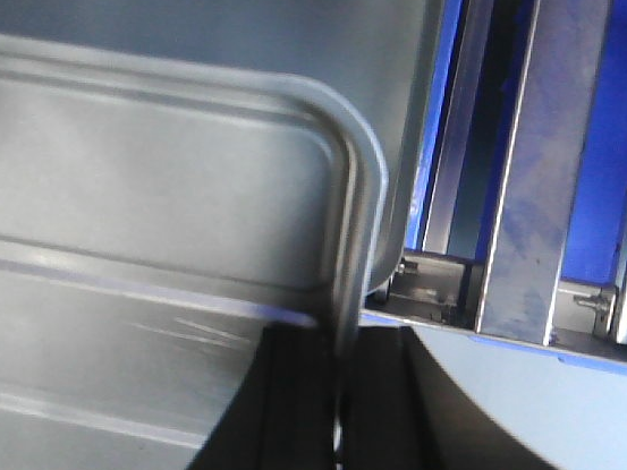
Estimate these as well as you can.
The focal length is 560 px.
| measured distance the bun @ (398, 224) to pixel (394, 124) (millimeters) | no bun in this image |
| foreground pick, pixel (303, 238) vs pixel (295, 343) | pixel (295, 343) |
| measured distance pixel (517, 298) to pixel (187, 341) (millimeters) | 176 |
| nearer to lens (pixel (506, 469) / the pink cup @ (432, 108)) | can't see any pink cup |
